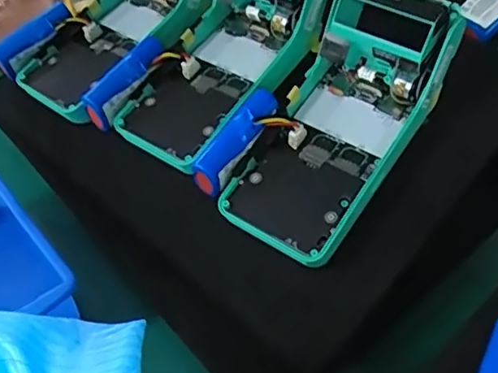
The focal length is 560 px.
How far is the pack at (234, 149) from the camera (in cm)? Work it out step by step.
Edge pixels: (270, 91), (200, 188)
True size ≈ 7.3 cm
Apparent size = √((270 − 200)² + (188 − 91)²) = 120 px
Depth = focal length × true size / apparent size = 560 × 7.3 / 120 = 34.1 cm
